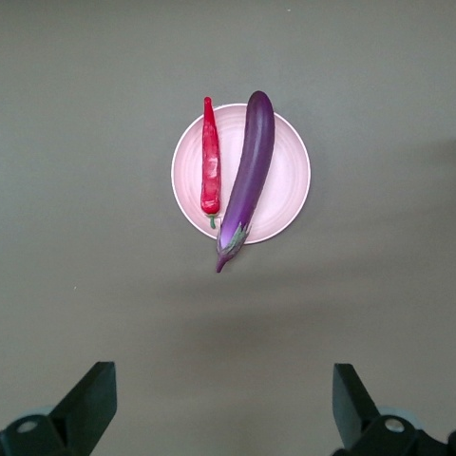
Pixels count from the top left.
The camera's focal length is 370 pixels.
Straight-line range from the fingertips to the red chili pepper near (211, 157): 15.3 in.
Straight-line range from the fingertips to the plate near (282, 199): 15.5 in.
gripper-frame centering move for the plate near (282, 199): 2.3 in right and 3.0 in up.
